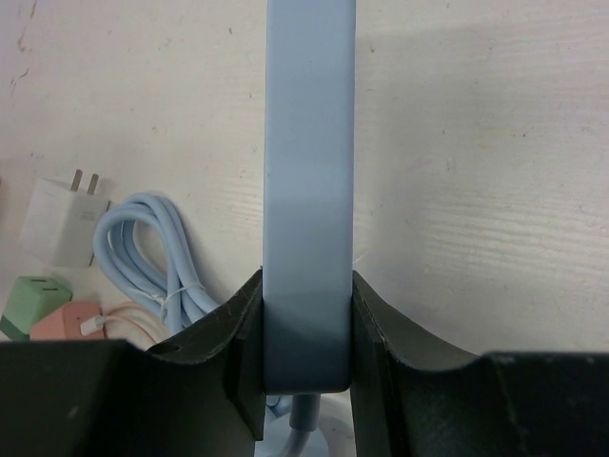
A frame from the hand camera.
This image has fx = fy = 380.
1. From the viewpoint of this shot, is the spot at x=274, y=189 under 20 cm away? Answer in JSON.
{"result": true}
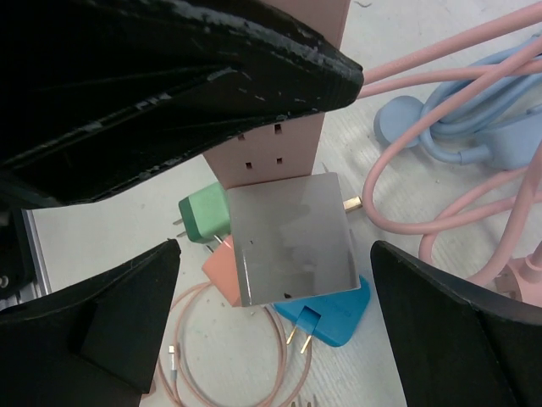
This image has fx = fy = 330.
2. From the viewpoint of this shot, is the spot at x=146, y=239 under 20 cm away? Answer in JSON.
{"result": false}
